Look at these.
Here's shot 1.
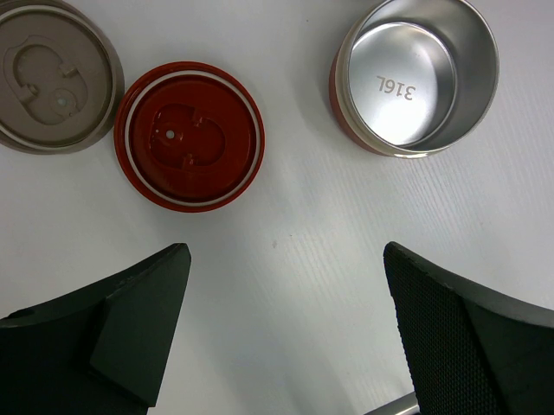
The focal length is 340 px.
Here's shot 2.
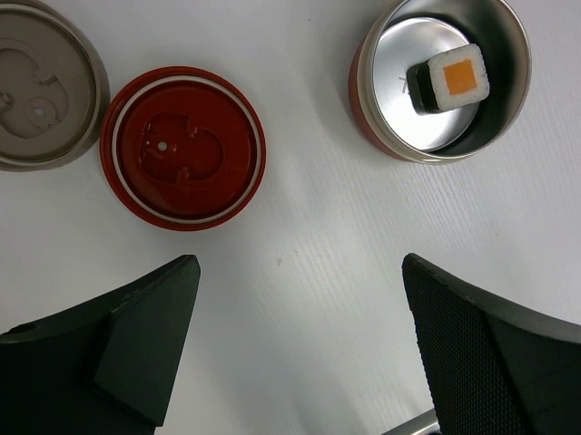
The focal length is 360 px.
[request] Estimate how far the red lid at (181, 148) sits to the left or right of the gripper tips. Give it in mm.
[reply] left 88
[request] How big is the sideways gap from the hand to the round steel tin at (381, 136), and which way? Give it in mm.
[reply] right 59
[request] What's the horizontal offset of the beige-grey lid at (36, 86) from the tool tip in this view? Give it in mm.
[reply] left 186
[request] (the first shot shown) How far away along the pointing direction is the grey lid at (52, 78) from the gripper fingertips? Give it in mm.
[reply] 165
